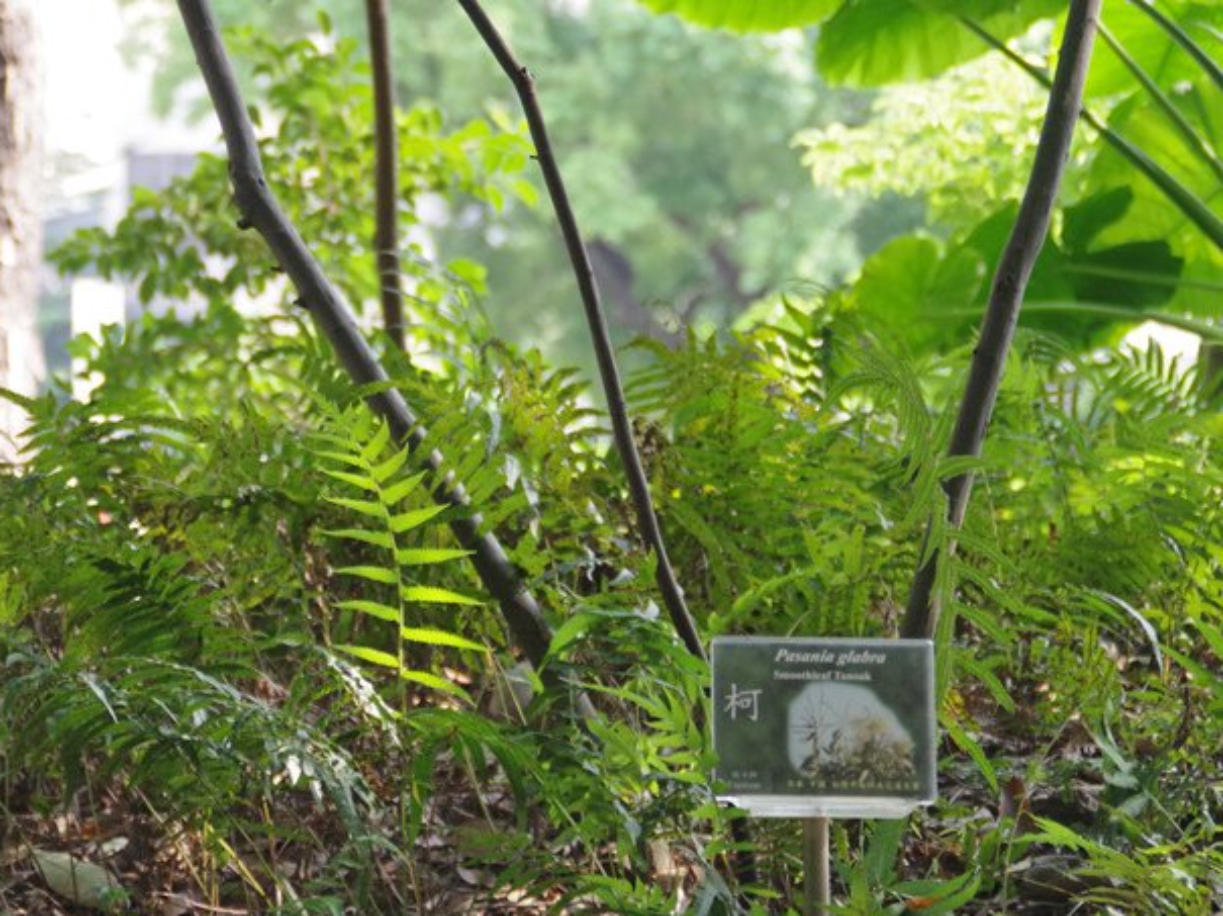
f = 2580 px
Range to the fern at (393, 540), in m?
2.500 m

